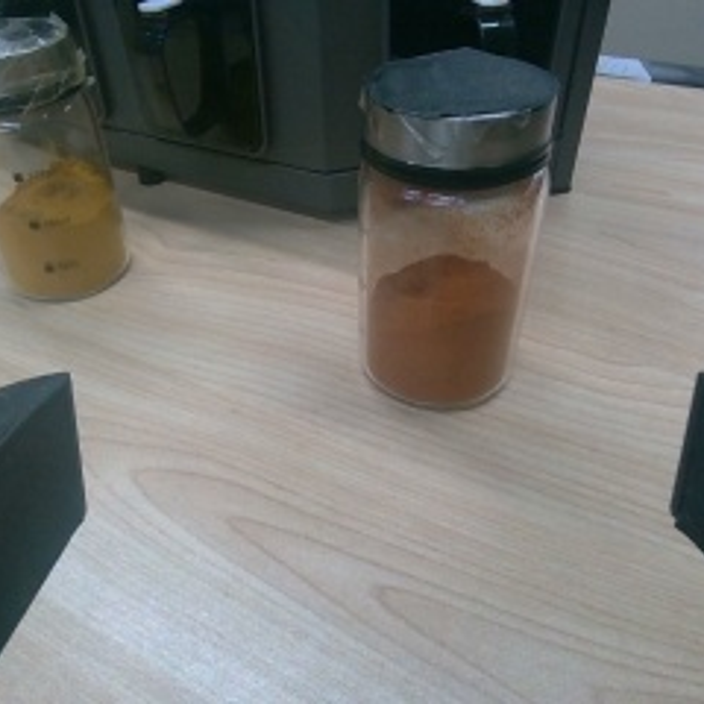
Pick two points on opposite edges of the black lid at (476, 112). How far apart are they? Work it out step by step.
Actual span ≈ 5.8 cm
Opposite edges: (361, 102), (548, 119)
Span in the image = √((548 - 361)² + (119 - 102)²) = 188 px
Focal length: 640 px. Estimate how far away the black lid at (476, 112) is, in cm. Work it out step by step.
Distance = focal length × actual span / span in the image = 640 × 5.8 / 188 = 19.7 cm
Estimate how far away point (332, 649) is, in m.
0.190
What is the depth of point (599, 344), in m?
0.289
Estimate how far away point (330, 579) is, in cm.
20.7
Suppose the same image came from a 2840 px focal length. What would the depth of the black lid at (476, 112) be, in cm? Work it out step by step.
Distance = focal length × actual span / span in the image = 2840 × 5.8 / 188 = 87.6 cm
